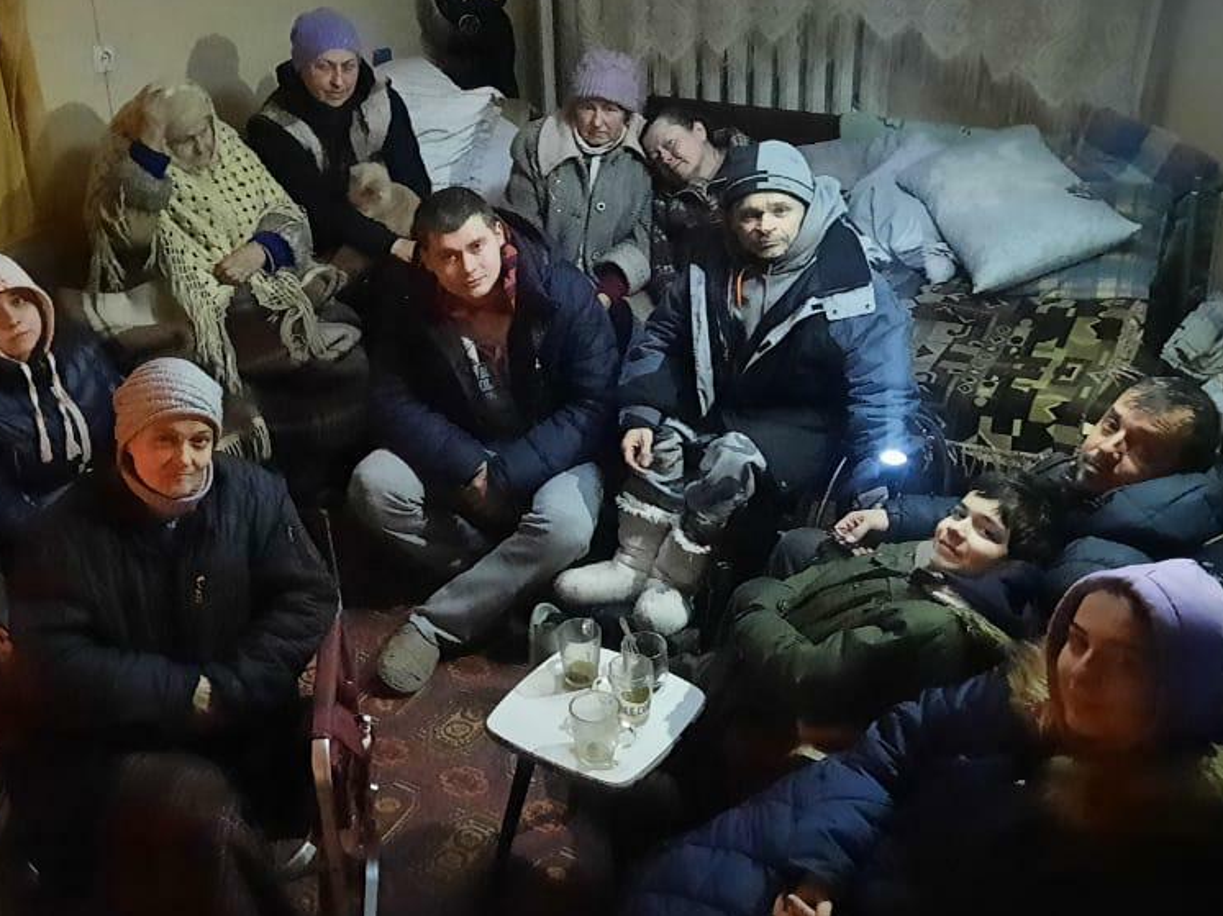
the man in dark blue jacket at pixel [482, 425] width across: 56cm
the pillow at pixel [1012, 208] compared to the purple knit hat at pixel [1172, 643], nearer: The purple knit hat
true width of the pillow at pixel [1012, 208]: 57cm
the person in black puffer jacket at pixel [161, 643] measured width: 56cm
